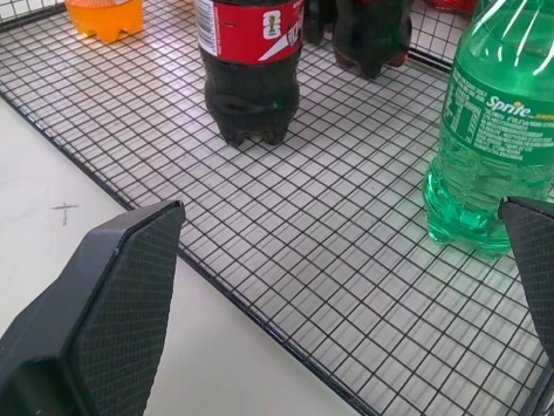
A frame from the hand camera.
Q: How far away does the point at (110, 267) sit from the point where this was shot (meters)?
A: 0.073 m, roughly.
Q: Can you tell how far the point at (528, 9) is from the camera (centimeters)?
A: The depth is 16.6 cm.
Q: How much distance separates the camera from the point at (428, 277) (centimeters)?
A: Looks like 24.3 cm.
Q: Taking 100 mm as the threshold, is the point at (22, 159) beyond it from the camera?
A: Yes
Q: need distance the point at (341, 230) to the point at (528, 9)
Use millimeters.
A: Approximately 144 mm.
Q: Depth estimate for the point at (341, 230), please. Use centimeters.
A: About 26.5 cm from the camera.
